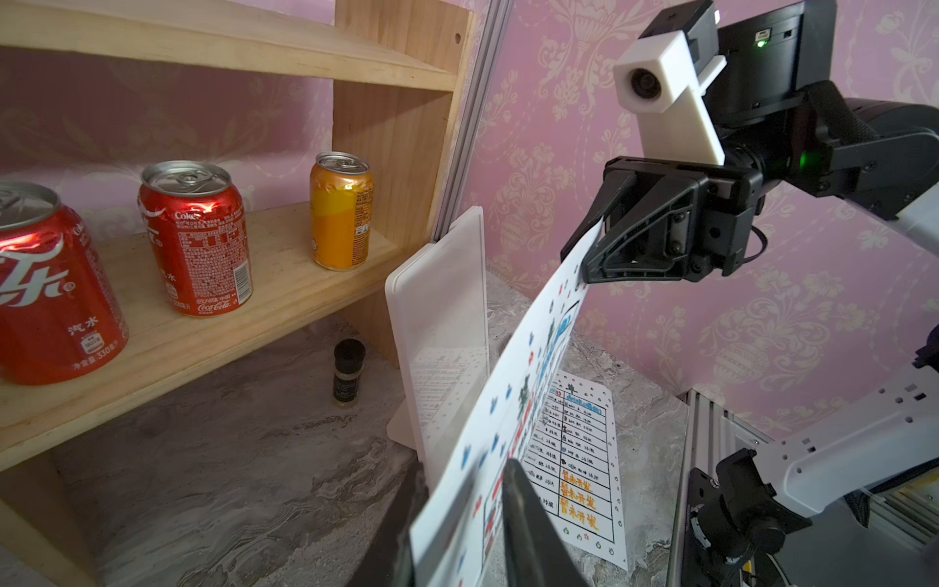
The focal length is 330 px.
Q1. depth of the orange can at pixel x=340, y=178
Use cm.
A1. roughly 32.9 centimetres

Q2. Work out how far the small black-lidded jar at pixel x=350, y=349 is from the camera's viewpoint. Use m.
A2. roughly 0.455 metres

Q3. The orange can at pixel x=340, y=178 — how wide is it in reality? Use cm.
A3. roughly 6.1 centimetres

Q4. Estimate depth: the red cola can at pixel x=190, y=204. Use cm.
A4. roughly 23.8 centimetres

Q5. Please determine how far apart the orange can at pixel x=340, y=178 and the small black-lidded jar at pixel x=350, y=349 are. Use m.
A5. roughly 0.224 metres

